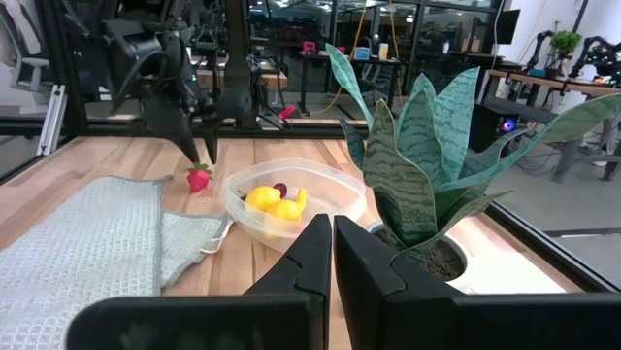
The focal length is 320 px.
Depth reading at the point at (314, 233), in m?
0.09
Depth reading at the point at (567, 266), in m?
0.37
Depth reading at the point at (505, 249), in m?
0.41
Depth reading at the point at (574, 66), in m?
2.91
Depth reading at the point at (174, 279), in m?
0.31
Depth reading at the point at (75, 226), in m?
0.37
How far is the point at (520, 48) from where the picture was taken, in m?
3.65
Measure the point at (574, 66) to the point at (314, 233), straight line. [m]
3.89
